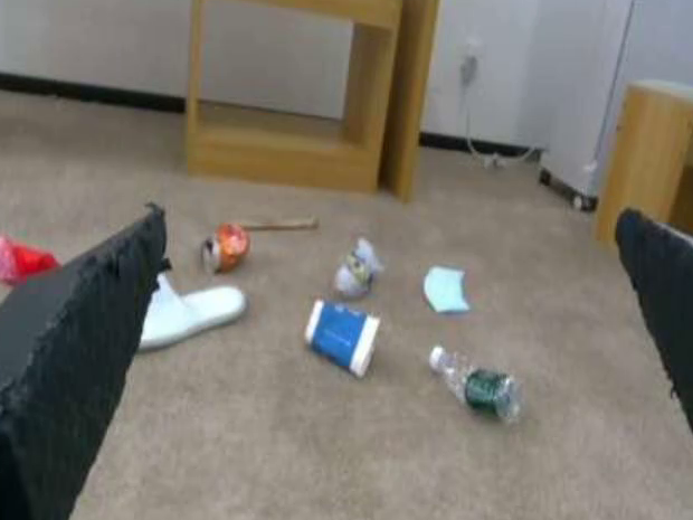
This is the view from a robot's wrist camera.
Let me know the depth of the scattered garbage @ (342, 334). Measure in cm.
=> 92.3
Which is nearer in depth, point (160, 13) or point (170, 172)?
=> point (170, 172)
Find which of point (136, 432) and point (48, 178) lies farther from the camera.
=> point (48, 178)
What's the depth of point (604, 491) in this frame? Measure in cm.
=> 80.9
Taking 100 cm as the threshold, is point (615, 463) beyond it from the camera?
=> No.
